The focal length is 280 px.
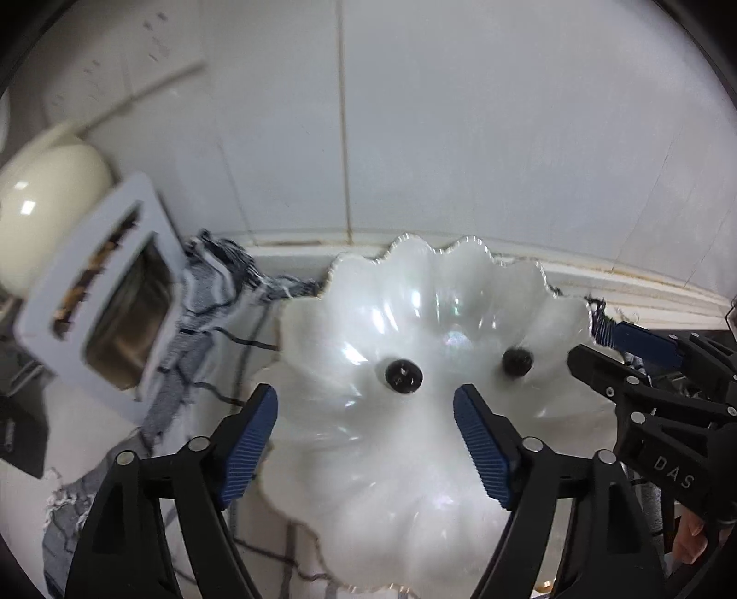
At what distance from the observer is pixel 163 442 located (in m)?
0.185

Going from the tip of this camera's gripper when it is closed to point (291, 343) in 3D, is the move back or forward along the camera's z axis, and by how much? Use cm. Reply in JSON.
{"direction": "forward", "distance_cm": 6.1}

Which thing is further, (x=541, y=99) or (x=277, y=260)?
(x=277, y=260)

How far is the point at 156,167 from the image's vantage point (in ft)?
0.657

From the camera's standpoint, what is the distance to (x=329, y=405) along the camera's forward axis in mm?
200

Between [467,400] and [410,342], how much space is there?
0.486ft

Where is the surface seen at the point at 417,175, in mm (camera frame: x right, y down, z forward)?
(44, -117, 219)

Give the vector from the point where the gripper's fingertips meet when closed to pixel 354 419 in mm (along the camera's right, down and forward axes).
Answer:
(-8, 46, 74)

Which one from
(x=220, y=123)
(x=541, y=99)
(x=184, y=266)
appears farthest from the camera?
(x=184, y=266)

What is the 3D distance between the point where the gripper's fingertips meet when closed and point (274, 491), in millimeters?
79

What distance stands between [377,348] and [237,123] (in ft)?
0.746

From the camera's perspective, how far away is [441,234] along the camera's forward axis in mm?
267

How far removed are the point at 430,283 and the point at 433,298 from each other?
0.55 inches

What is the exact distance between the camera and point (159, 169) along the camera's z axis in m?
0.203

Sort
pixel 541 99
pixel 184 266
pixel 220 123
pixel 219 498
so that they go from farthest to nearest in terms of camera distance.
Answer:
pixel 184 266 > pixel 220 123 > pixel 541 99 > pixel 219 498

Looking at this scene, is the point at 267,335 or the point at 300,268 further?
the point at 300,268

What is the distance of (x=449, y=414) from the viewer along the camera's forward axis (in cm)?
21.2

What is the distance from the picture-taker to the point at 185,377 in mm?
215

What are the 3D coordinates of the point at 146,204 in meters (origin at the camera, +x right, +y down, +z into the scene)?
(-0.201, -0.100, 0.189)

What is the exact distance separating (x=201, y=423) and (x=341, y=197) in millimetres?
234

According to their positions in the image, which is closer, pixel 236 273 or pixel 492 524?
pixel 492 524

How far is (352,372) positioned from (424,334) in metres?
0.074

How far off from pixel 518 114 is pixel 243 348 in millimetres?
322

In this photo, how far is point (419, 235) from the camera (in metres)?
0.270

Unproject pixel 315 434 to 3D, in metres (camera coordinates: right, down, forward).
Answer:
(-0.034, 0.083, 0.181)

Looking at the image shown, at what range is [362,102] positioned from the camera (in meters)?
0.169

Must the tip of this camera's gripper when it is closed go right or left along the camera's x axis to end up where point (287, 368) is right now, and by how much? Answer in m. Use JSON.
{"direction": "left", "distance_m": 0.052}
